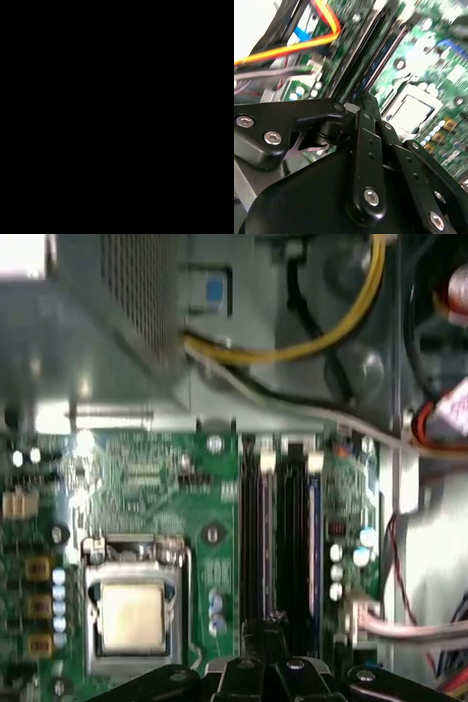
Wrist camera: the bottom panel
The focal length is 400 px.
Would you say the processor socket at 132,619 sits under 400 mm away from the camera? Answer in JSON.
Answer: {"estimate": true}
How distant is the point at 26,385 from the processor socket at 132,619 (millimetres)? Answer in JSON.
Answer: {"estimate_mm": 116}
Tell me how far into the scene the point at 26,385 sits, measured from the camera. Measure in millimetres. Answer in JSON.
Answer: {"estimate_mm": 128}
closest to cam between the point at 11,443 and the point at 417,685? Answer in JSON.
Answer: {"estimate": "point at 417,685"}
what depth is the point at 184,682 at
Measure in millimetres. Answer in JSON.
Answer: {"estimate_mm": 91}
How far back from the lens is the point at 125,667 (millimetres)? Answer in JSON.
Answer: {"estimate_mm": 190}
Depth to the point at 19,573, please. Measure in millimetres. Answer in JSON.
Answer: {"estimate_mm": 194}
Estimate the distance between the camera and the point at 382,255. Measure in millimetres. Answer in JSON.
Answer: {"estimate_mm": 132}
